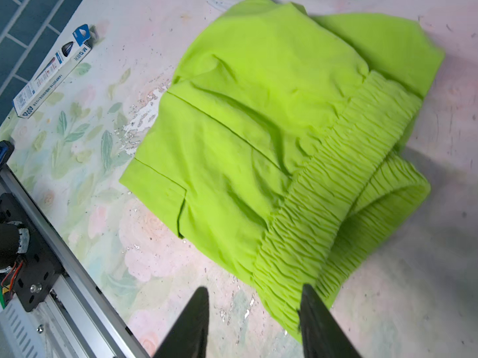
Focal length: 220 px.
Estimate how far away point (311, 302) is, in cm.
8.1
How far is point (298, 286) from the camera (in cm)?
16.4
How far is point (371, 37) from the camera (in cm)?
21.7
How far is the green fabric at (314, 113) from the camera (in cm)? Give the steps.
Actual size: about 28.1 cm
Edges: (198, 248), (397, 18)
Size in the image = sqrt((397 - 198)^2 + (248 - 18)^2) = 304 px
Distance from the camera = focal length * actual size / size in the image = 220 * 28.1 / 304 = 20.3 cm
